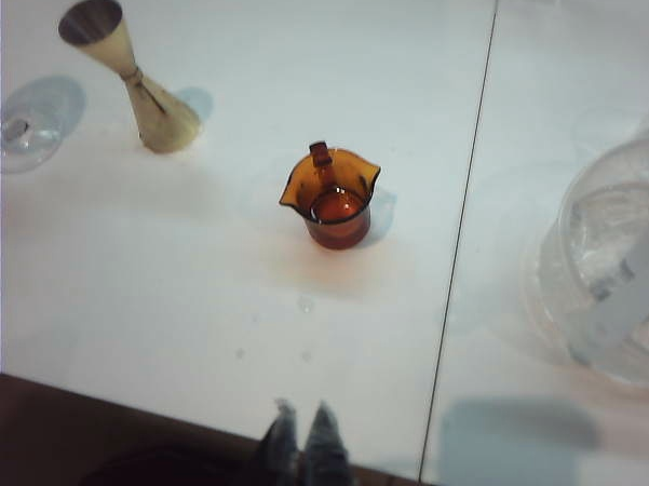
(1) In a mirrored, selfie-style preview of this shot, which way from the jigger at [130, 81] is the small amber measuring cup at [330, 201]: left or right?
A. left
B. right
Solution: A
(2) If the jigger at [130, 81] were moved slightly rightward in the frame, would it get farther from the small amber measuring cup at [330, 201] in the image?
A. yes
B. no
Solution: B
(3) Which of the jigger at [130, 81] or the small amber measuring cup at [330, 201] sits with a smaller gap to the image's upper border?
A. the jigger
B. the small amber measuring cup
Solution: A
